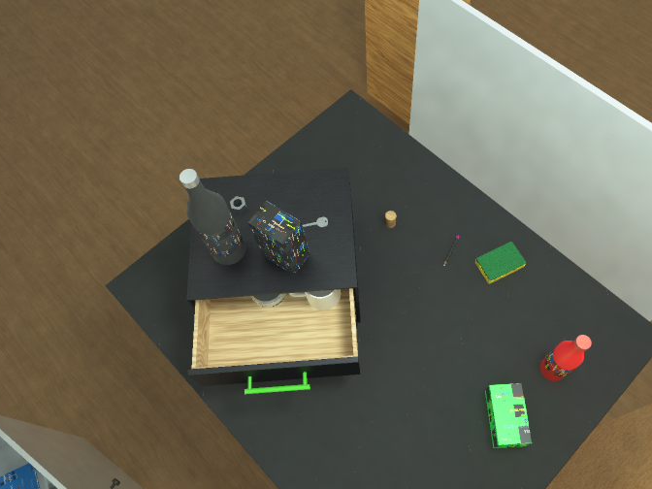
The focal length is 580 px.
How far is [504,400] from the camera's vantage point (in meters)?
1.266

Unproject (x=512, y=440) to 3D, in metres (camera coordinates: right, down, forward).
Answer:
(0.405, 0.426, 1.228)

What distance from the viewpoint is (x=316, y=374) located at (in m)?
1.240

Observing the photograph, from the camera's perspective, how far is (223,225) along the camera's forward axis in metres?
1.129

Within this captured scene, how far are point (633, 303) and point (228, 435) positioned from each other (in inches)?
60.87

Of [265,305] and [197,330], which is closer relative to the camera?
[197,330]

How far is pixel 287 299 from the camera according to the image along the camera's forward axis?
1346 mm

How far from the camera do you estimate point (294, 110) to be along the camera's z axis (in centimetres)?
286.2

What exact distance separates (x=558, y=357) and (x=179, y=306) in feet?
3.032

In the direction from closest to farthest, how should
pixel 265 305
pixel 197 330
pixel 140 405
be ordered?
1. pixel 197 330
2. pixel 265 305
3. pixel 140 405

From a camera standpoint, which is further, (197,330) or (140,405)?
(140,405)

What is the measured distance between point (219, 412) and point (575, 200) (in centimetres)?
124.1

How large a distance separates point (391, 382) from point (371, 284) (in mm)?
256

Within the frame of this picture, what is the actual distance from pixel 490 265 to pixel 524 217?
2.373 feet

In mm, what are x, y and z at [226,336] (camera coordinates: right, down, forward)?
(-225, 208, 1320)

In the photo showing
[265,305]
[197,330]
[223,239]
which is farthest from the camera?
[265,305]

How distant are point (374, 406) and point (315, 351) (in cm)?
20.5

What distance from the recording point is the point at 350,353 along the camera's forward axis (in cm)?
127.8

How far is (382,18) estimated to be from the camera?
234.9 cm

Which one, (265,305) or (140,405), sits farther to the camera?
(140,405)

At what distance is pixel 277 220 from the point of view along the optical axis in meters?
1.125

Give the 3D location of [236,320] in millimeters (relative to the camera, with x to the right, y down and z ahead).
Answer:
(-205, 175, 1334)

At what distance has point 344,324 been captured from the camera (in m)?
1.308
